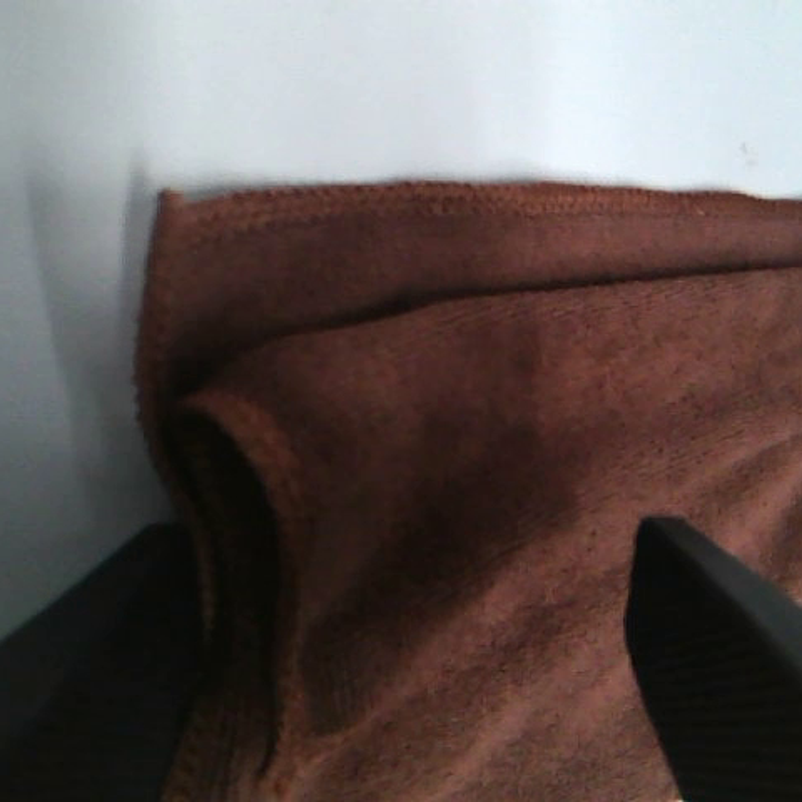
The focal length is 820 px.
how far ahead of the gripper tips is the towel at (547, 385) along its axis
4.3 centimetres

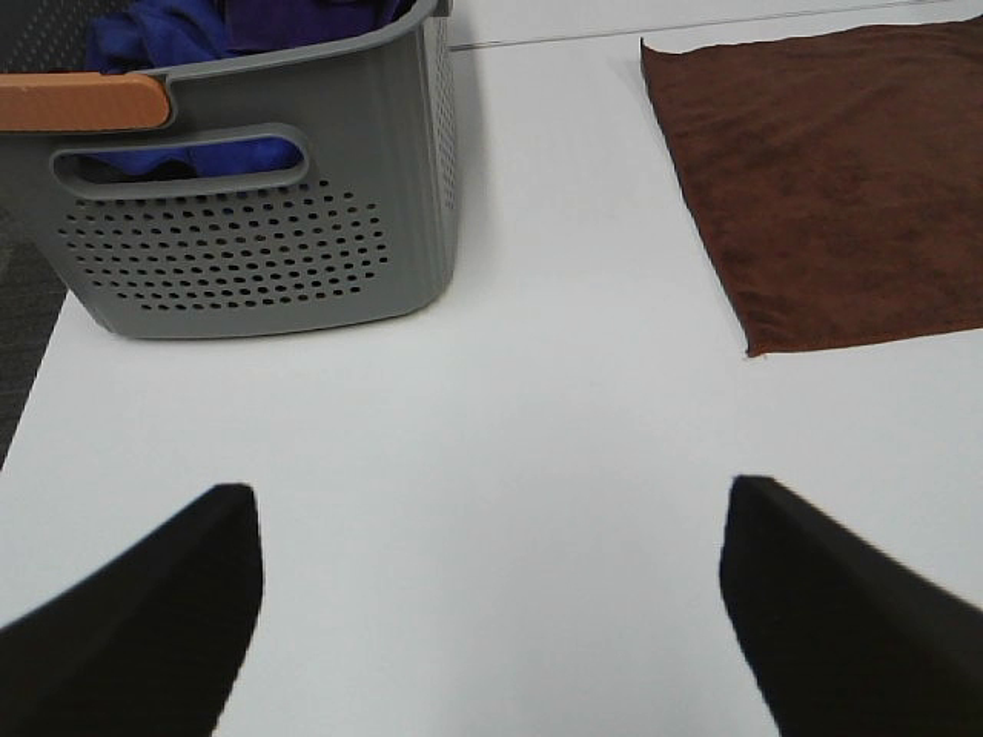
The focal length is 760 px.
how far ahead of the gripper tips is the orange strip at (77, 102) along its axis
24.4 centimetres

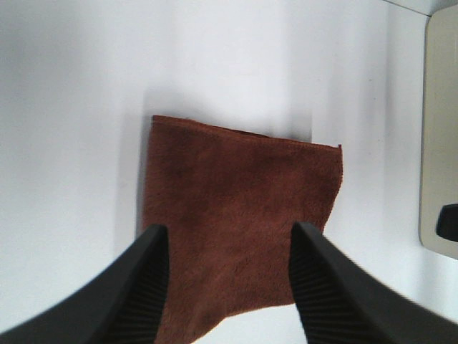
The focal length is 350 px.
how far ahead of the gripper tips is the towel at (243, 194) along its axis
14.5 centimetres

